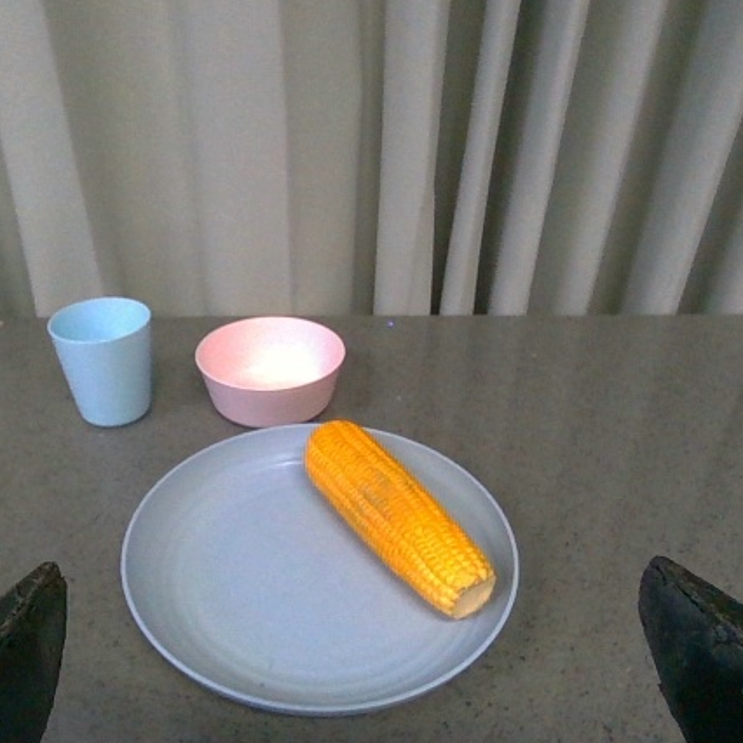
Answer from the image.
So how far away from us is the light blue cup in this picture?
20.3 inches.
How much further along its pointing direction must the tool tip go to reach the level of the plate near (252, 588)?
8.9 inches.
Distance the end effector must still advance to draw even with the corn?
10.1 inches.
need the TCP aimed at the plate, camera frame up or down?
Down.
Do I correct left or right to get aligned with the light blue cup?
Left.
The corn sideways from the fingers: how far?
Right by 1.6 inches.
